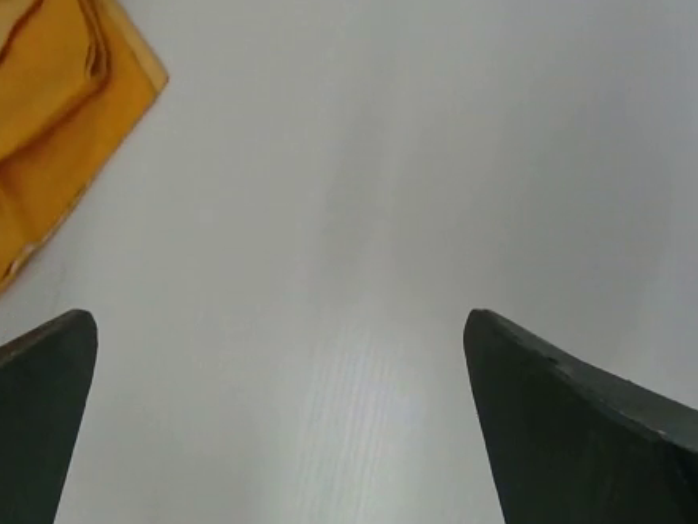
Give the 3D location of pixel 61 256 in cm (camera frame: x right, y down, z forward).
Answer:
(-22.1, -0.4, 46.0)

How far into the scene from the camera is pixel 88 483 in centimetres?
42.0

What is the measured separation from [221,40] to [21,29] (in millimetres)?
232

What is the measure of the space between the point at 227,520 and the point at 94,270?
20.0 cm

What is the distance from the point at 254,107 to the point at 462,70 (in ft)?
0.427

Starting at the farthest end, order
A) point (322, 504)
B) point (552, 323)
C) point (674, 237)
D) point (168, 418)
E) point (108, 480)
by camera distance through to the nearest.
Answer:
1. point (108, 480)
2. point (168, 418)
3. point (322, 504)
4. point (552, 323)
5. point (674, 237)

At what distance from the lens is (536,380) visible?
0.113m

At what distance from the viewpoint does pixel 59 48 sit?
1.523 feet

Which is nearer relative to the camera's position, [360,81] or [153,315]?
[360,81]

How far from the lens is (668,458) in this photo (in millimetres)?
76

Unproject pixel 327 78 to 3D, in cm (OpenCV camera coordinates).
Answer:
(-1.2, -10.2, 34.3)

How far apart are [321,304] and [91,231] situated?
0.213 meters

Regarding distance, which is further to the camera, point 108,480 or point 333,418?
point 108,480

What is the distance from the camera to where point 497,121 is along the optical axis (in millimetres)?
291

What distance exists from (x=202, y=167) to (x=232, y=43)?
0.266 feet

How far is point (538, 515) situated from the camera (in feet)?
0.370

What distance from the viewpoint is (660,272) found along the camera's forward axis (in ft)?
0.828

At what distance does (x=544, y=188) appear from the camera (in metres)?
0.278

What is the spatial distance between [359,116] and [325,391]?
0.475 ft

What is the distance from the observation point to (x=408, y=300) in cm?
30.6

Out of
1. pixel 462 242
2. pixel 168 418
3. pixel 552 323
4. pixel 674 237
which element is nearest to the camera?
pixel 674 237

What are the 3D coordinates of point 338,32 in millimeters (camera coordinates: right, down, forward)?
(-6, -128, 342)
